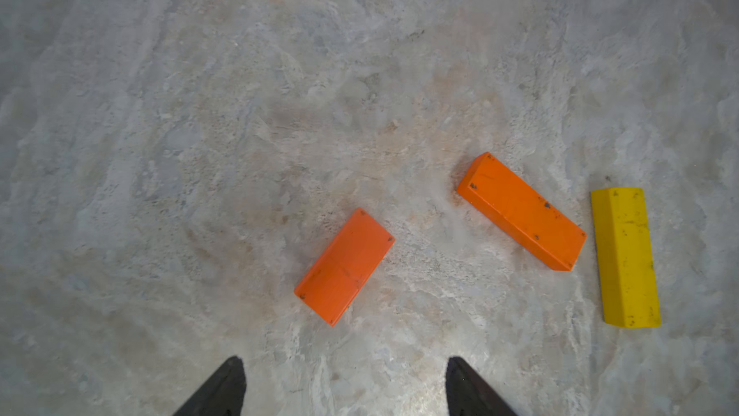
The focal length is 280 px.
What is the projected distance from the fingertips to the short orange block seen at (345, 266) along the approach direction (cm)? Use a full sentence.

Along the tool axis, the short orange block seen at (345, 266) sits beyond the tool tip by 6.8 centimeters.

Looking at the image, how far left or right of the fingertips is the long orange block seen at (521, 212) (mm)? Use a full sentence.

The lateral offset of the long orange block seen at (521, 212) from the gripper fingertips is 118 millimeters to the right.

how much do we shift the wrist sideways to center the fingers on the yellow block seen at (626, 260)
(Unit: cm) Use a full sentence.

Compared with the fingertips, the yellow block seen at (626, 260) sits off to the side by 19.7 centimeters to the right.

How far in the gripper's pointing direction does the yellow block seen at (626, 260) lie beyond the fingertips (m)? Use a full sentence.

Only counting the approach direction, the yellow block seen at (626, 260) is forward of the fingertip plane by 0.096 meters.

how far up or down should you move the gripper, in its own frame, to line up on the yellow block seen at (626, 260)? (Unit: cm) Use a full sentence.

The TCP, moving up or down in the end effector's frame to center on the yellow block seen at (626, 260), needs to go 2.8 centimeters down.

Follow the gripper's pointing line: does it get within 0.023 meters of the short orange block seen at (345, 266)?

Yes.

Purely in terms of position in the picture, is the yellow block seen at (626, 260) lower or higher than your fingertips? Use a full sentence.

The yellow block seen at (626, 260) is higher in the picture.

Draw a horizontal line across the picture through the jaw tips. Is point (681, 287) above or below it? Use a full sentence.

In the picture, point (681, 287) is above the jaw tips.

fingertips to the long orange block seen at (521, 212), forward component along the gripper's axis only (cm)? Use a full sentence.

To be level with the long orange block seen at (521, 212), the gripper must still advance 10.3 centimeters.

